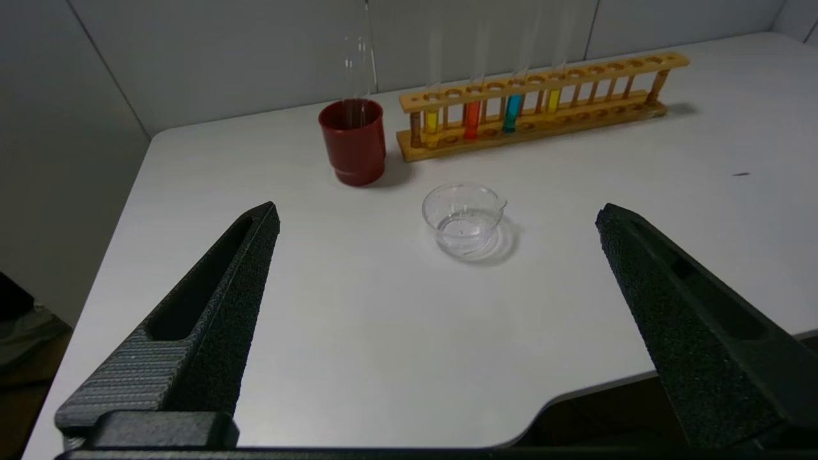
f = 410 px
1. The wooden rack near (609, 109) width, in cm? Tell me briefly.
Edge to edge, the wooden rack near (609, 109) spans 8.8 centimeters.
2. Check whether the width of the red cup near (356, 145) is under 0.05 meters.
no
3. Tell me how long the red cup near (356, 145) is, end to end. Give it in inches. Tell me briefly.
The estimate for the length of the red cup near (356, 145) is 4.4 inches.
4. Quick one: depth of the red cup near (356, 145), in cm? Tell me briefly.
From where the picture was taken, the red cup near (356, 145) is about 50.9 centimeters away.
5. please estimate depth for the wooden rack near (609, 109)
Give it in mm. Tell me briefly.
The z-distance from the camera to the wooden rack near (609, 109) is 595 millimeters.
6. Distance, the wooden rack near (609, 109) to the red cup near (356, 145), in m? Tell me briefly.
The wooden rack near (609, 109) and the red cup near (356, 145) are 0.374 meters apart.
